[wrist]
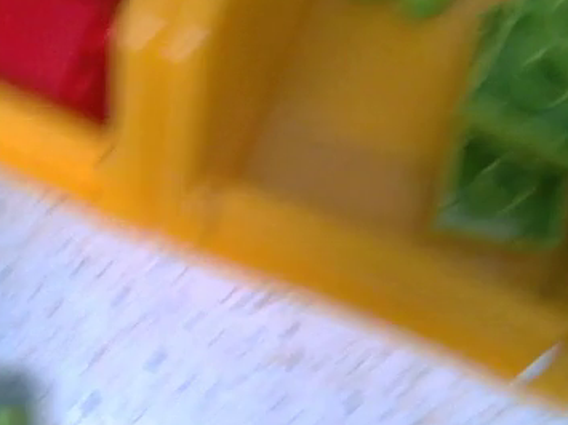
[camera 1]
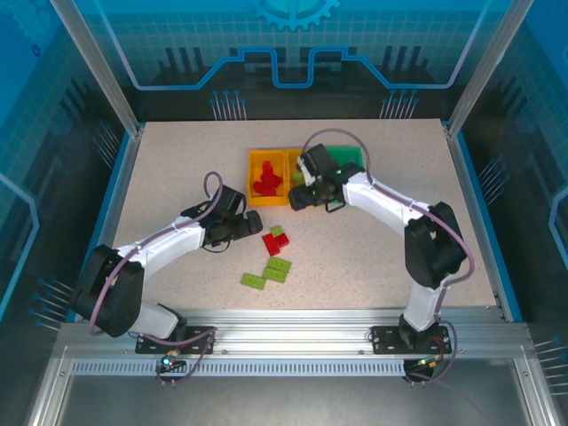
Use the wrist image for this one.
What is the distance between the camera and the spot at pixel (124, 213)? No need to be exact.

17 cm.

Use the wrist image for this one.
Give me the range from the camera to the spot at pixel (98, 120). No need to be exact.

18 cm.

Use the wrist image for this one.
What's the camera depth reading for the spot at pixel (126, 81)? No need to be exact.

14 cm.

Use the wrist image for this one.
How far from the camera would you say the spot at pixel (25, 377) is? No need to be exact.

20 cm.

